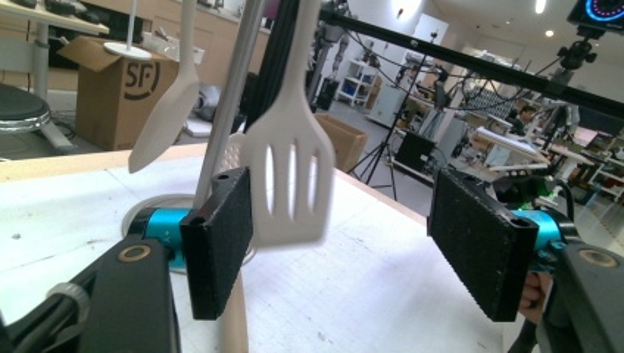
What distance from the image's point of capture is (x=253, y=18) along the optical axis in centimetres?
27.7

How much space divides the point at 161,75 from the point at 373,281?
172.3 cm

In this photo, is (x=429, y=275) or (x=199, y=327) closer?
(x=199, y=327)

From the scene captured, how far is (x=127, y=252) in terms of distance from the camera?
0.06m

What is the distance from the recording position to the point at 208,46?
2.79 m

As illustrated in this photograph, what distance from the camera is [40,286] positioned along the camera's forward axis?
243 millimetres

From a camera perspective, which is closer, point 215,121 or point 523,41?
point 215,121

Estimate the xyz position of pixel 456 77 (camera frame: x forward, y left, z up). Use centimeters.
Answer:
(345.2, -158.8, 106.4)

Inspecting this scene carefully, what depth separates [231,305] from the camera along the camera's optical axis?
0.26 m

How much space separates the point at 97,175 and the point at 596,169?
5.92m

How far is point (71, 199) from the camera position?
341mm

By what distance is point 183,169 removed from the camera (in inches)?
19.00

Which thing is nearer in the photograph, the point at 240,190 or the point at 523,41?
the point at 240,190

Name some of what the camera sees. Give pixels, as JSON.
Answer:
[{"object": "turner", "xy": [290, 177]}]

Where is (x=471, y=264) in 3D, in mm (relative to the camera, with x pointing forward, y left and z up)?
(80, -41, -23)

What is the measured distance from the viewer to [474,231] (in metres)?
0.08

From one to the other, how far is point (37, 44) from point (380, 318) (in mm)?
1960

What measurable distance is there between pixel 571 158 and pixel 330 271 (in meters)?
4.90
